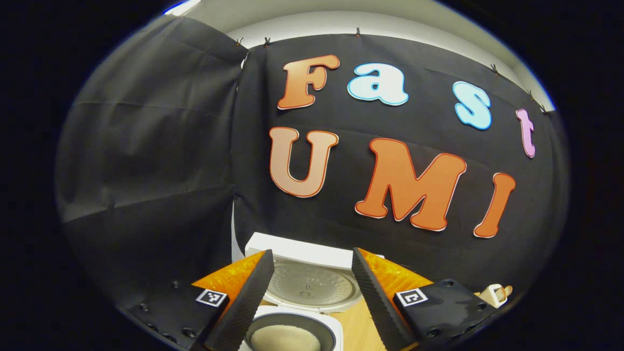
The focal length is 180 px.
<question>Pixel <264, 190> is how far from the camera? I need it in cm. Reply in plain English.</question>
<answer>Pixel <264, 190> appears at a camera distance of 90.4 cm.</answer>
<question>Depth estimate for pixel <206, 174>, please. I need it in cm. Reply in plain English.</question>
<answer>The distance between the lens and pixel <206, 174> is 74.6 cm.</answer>
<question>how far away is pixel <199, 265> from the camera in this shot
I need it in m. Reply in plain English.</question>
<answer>From the lens, pixel <199, 265> is about 0.700 m away.</answer>
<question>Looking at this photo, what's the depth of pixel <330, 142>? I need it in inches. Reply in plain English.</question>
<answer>The camera sees pixel <330, 142> at a depth of 26.6 in.</answer>
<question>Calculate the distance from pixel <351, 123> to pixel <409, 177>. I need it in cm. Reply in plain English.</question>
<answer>Taking depth into account, pixel <351, 123> and pixel <409, 177> are 31.7 cm apart.</answer>
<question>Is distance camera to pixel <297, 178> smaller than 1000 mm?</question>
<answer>Yes.</answer>
